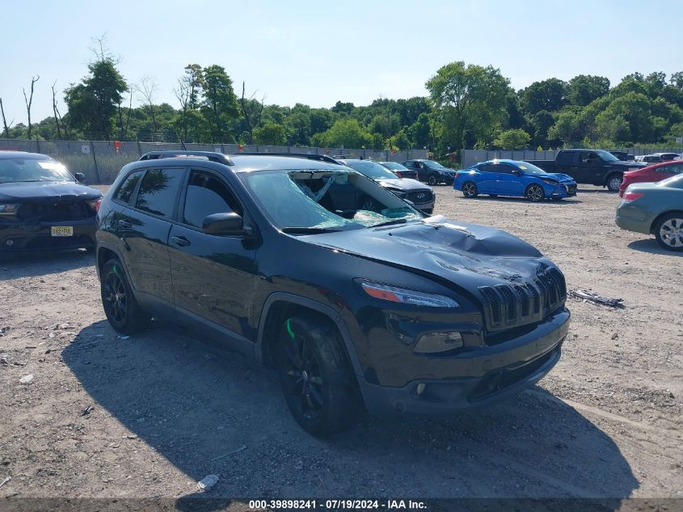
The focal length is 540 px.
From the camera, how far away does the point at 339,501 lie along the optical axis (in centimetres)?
288

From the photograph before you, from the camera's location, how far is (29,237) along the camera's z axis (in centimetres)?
846

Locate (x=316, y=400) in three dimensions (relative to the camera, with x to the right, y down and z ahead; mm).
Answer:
(-159, 916, 3428)

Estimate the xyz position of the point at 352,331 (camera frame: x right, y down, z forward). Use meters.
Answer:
(0.06, 0.43, 3.11)

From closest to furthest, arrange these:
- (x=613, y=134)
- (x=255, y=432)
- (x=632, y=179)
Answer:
(x=255, y=432), (x=632, y=179), (x=613, y=134)

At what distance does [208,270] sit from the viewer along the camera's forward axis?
4113 mm

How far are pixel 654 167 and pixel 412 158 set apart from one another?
3419cm

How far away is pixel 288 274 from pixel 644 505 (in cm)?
236

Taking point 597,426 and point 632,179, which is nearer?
point 597,426

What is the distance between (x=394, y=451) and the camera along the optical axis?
337cm

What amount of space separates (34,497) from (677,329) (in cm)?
577

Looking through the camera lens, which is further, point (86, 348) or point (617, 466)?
point (86, 348)

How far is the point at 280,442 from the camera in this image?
11.4 feet

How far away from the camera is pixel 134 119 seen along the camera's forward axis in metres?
61.2

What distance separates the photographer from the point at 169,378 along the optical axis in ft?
14.8

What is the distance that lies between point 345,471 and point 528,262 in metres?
1.83

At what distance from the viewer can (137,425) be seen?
148 inches

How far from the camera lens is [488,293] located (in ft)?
10.1

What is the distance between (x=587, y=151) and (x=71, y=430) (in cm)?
2440

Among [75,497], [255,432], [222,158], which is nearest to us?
[75,497]

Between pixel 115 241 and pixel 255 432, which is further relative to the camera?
pixel 115 241

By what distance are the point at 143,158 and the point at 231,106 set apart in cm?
4392

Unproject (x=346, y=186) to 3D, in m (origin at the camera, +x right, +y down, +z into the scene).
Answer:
(0.04, -0.61, 4.75)
